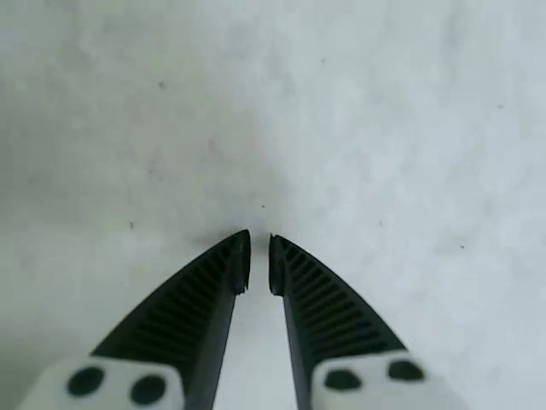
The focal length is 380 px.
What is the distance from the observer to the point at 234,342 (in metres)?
0.15

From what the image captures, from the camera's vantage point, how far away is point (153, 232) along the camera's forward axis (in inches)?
5.06

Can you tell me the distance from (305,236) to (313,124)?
1.48 inches

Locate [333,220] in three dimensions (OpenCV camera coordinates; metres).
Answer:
(0.018, 0.005, 0.129)

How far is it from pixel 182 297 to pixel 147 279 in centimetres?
4.2

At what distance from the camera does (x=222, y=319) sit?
0.10 metres

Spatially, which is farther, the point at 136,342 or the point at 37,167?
the point at 37,167

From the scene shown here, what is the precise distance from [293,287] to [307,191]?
0.03m

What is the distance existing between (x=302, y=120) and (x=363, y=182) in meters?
0.03

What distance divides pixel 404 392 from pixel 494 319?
92 mm

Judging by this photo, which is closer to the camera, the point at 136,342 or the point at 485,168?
the point at 136,342

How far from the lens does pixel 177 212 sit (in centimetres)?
12.6

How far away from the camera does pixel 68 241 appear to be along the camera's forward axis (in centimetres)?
12.9

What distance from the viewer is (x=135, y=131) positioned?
4.61 inches

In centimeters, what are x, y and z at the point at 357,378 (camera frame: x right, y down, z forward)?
(1.5, 3.3, 7.4)

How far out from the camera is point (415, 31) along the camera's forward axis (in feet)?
0.36

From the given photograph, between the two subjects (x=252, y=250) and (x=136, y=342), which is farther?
(x=252, y=250)

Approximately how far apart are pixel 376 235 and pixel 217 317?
2.43 inches

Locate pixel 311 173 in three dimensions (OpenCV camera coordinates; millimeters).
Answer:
(10, -10, 123)

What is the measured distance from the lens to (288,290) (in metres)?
0.11

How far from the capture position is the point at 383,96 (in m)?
0.12
